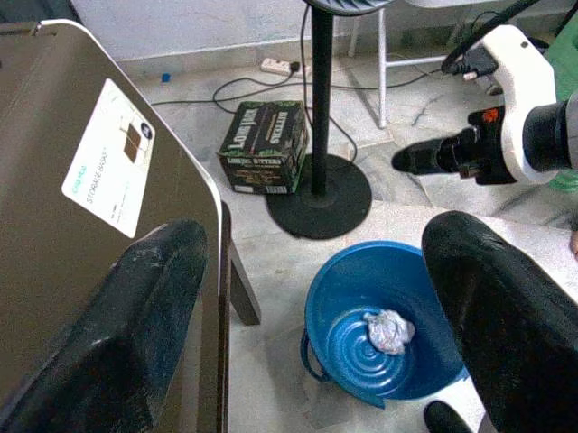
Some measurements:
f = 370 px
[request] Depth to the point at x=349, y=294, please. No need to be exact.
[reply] 782 millimeters.
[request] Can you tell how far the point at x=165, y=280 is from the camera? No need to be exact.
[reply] 70 millimeters.
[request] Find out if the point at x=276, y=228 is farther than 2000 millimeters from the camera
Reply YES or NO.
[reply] NO.
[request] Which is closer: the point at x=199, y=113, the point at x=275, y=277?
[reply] The point at x=275, y=277.
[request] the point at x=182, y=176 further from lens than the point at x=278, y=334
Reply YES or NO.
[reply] NO.
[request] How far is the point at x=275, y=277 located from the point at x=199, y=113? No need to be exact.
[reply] 633 millimeters.
